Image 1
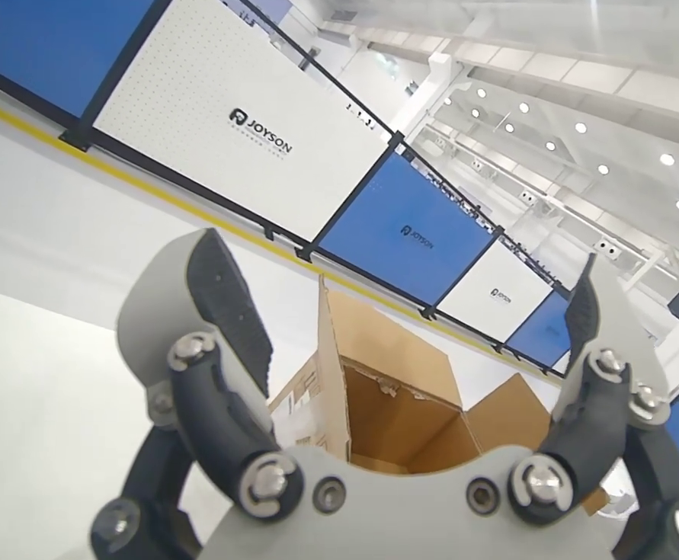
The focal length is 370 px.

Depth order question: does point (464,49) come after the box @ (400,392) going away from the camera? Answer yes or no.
yes
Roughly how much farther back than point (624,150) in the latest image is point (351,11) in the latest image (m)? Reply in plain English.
by 4.09 metres
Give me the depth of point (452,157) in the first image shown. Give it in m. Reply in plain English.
Around 11.80 metres.
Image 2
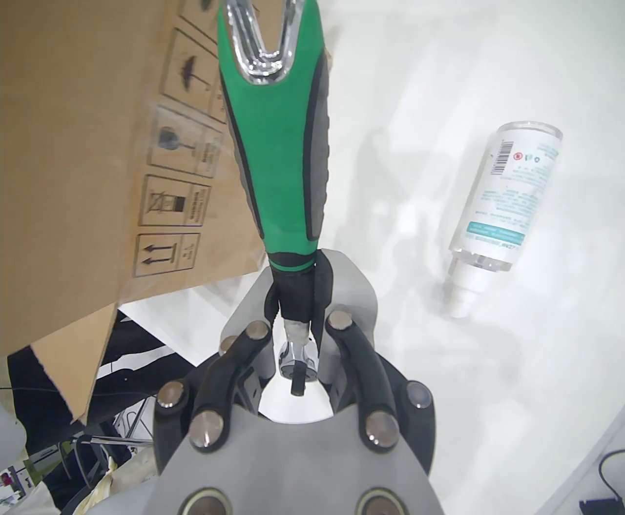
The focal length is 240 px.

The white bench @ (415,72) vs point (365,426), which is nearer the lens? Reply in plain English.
Point (365,426) is closer.
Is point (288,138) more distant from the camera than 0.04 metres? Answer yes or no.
yes
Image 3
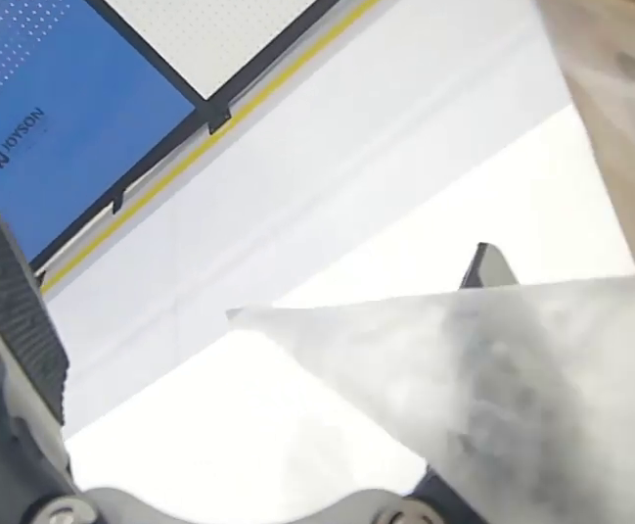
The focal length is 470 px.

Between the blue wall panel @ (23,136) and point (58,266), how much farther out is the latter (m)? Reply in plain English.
Depth difference is 0.45 metres.
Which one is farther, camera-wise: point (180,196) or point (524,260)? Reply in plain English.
Point (180,196) sits farther back.
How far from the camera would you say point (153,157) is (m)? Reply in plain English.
That's 2.32 metres.
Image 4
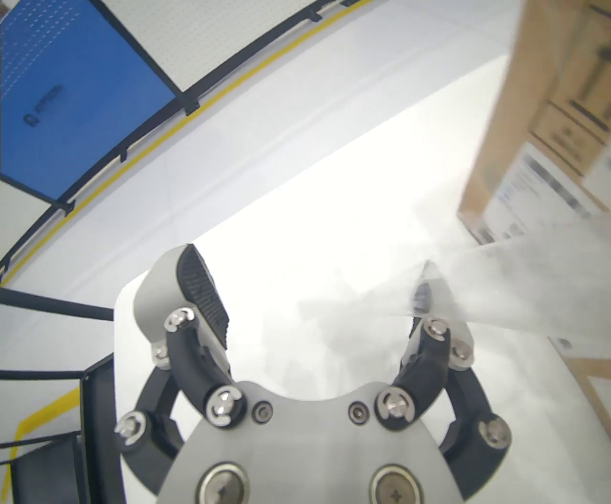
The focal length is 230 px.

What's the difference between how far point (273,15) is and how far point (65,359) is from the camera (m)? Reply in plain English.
My estimate is 0.33 metres.
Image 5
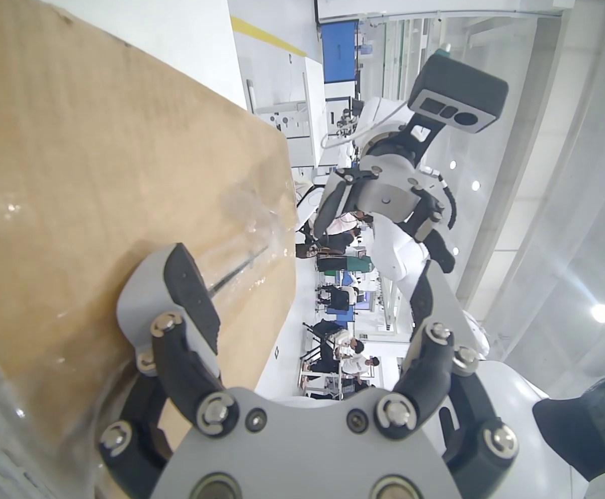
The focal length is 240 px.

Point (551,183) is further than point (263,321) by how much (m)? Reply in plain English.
By about 4.54 metres.
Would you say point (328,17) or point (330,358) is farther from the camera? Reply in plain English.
Farther: point (328,17)
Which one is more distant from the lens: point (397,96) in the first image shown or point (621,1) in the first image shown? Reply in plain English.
Point (397,96) in the first image shown is the farther one.
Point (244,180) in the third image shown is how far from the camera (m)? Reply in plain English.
The camera is 1.79 metres from point (244,180) in the third image shown.
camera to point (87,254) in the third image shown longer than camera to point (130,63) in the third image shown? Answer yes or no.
yes
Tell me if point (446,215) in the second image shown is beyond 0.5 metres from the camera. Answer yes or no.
no
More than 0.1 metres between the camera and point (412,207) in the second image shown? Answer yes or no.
yes
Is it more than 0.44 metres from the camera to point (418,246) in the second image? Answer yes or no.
no
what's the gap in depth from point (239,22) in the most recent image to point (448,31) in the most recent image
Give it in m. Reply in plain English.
Something like 4.01 metres.
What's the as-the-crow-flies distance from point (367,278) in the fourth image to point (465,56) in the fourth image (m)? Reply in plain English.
1.57 metres
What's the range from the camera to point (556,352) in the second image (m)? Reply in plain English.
Maybe 0.18 metres.
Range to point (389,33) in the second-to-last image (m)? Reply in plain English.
Maybe 1.35 metres.
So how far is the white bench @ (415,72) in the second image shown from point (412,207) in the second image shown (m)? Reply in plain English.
Best guess: 0.12 metres.
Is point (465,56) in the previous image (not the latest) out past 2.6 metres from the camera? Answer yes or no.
no
